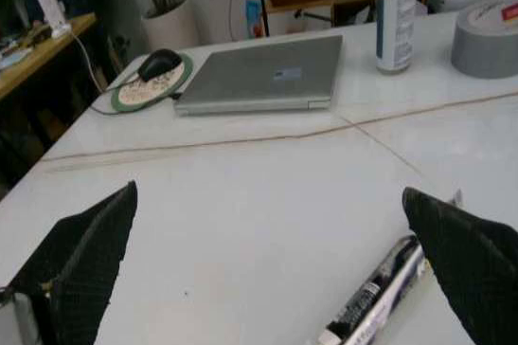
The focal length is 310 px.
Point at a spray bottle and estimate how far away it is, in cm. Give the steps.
Pixel: (399, 3)
Opposite edges: (377, 14), (414, 17)
Size in the image = √((414 - 377)² + (17 - 14)²) = 37 px
Real size ≈ 5.2 cm
Distance = focal length · real size / size in the image = 310 · 5.2 / 37 = 43.6 cm
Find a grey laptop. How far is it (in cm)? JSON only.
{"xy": [259, 73], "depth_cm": 59.5}
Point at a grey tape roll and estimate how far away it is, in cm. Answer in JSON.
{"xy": [495, 40], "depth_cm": 41.8}
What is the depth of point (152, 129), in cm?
61.3
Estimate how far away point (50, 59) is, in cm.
142.1
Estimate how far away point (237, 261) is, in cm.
36.4
